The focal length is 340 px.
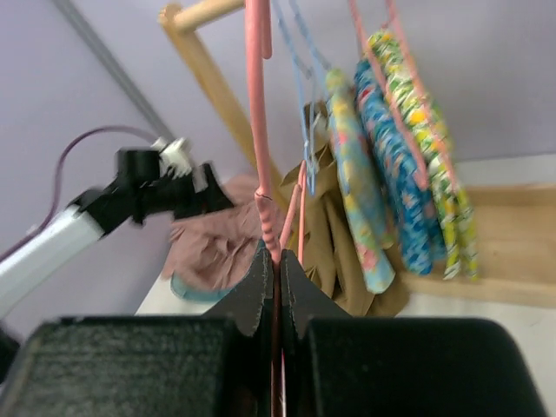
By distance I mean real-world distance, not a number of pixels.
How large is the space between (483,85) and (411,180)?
42.5cm

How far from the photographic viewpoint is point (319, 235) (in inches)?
18.56

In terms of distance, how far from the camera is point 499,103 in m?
0.692

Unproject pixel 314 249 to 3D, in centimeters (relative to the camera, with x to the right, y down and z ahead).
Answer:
(4.7, 5.4, 48.8)

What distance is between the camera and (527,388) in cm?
3.0

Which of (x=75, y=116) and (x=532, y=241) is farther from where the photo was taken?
(x=75, y=116)

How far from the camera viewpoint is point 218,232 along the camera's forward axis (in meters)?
0.918

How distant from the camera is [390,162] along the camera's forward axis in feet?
1.375

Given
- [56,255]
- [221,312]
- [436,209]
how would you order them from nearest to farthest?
1. [221,312]
2. [436,209]
3. [56,255]

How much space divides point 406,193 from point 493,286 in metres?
0.289

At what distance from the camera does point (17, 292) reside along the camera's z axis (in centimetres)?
45.8

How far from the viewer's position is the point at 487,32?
60.3cm

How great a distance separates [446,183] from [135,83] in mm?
929

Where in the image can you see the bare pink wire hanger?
[261,130]

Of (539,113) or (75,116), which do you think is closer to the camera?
(539,113)

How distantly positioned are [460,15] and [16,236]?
101.5 centimetres

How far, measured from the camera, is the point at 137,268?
1020 millimetres

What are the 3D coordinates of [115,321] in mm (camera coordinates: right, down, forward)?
(-17, 11, 34)
